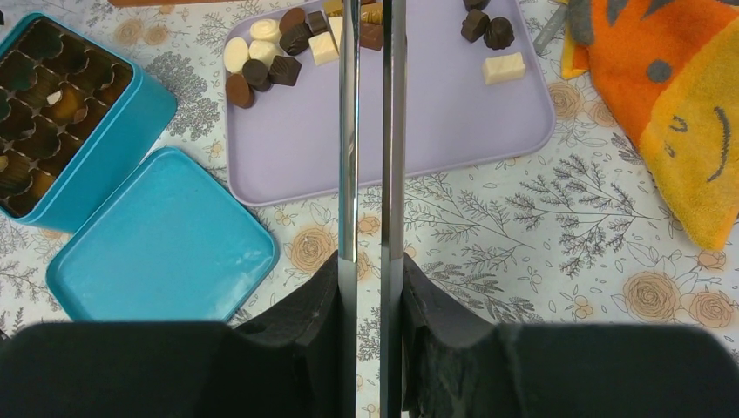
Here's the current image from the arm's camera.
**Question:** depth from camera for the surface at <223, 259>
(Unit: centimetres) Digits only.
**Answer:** 35.3

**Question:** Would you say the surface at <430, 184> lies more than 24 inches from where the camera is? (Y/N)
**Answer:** N

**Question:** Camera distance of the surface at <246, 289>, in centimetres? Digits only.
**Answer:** 34.3

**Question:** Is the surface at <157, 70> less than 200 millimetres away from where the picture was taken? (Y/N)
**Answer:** N

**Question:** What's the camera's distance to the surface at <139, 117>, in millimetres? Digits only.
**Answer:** 376

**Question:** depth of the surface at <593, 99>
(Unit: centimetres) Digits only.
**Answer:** 33.8

